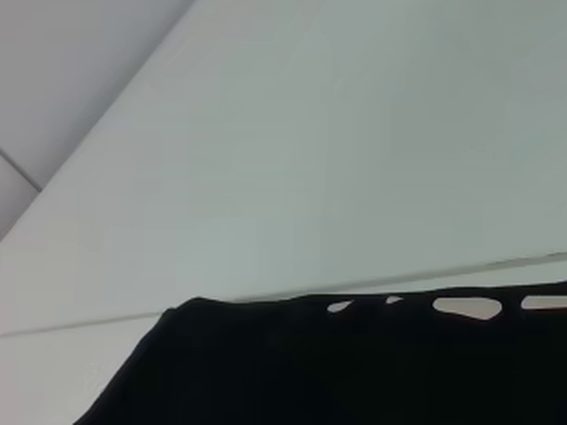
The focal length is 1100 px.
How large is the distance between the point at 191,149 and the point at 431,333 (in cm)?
39.3

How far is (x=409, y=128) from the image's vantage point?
64.1cm

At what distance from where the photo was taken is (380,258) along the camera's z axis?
55.9cm

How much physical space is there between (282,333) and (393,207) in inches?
3.57

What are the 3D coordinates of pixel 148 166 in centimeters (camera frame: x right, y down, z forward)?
(-10.4, -3.6, 87.1)

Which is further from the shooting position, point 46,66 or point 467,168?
point 46,66

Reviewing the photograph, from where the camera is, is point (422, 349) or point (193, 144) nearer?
point (422, 349)

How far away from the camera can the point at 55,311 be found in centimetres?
77.5

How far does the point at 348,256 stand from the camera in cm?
58.2

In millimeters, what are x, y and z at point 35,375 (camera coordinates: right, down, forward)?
(-155, 102, 722)

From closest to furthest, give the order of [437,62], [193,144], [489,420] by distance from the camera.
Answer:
[489,420] → [437,62] → [193,144]

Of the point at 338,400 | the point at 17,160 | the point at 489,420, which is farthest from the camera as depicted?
the point at 17,160

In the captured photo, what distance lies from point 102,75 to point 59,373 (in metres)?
0.430

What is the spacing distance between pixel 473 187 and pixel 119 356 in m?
0.242

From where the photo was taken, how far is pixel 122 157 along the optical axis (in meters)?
0.923

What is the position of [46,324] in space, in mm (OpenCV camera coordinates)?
(-158, 75, 770)

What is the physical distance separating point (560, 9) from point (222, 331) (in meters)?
0.268

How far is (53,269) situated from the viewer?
835 mm

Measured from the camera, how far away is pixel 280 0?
0.967 meters

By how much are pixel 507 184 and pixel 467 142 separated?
2.41 inches

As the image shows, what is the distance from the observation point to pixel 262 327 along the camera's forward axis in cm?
57.8

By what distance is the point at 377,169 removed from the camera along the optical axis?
0.630 meters

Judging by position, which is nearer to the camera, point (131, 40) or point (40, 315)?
point (40, 315)
